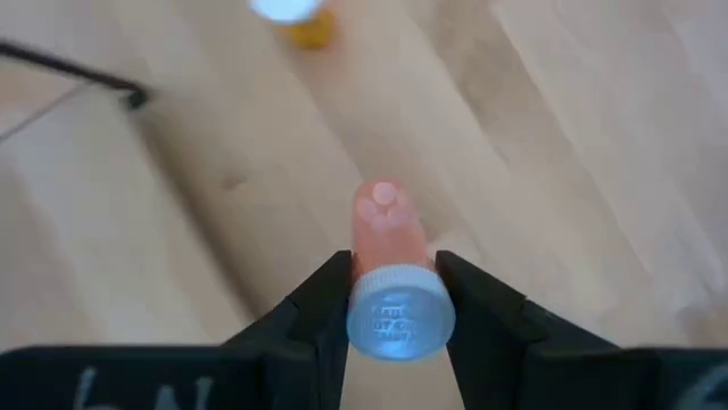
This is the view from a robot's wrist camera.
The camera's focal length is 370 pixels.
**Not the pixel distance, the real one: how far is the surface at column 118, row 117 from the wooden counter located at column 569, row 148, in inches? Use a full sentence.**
Taking depth into account, the surface at column 118, row 117 and the wooden counter located at column 569, row 148 are 12.2 in apart.

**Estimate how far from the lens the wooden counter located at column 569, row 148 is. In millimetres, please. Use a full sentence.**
The camera is separated from the wooden counter located at column 569, row 148 by 261 mm.

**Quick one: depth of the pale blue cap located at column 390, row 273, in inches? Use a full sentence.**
In camera coordinates, the pale blue cap located at column 390, row 273 has a depth of 3.2 in.

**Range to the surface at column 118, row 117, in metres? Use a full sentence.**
The surface at column 118, row 117 appears at a camera distance of 0.241 m.

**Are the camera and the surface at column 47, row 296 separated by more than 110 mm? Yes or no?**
yes

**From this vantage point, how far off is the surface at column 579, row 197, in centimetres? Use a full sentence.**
The z-distance from the camera to the surface at column 579, row 197 is 26.4 cm.

